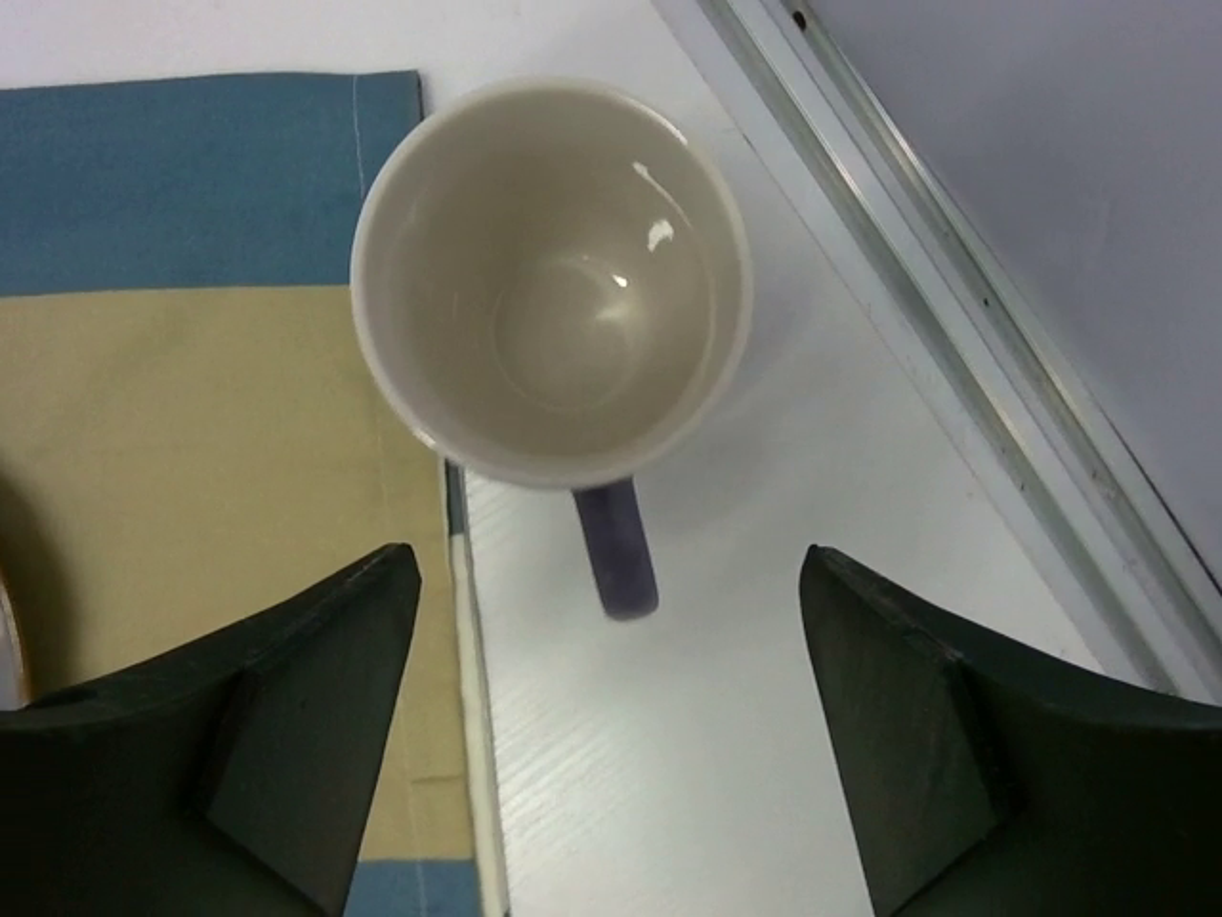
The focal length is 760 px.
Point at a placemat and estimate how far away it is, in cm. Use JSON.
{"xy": [205, 453], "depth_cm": 24.3}
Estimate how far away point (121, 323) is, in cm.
24.0
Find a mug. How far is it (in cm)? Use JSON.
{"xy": [554, 262], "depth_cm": 24.1}
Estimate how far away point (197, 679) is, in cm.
8.0
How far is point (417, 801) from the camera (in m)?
0.251
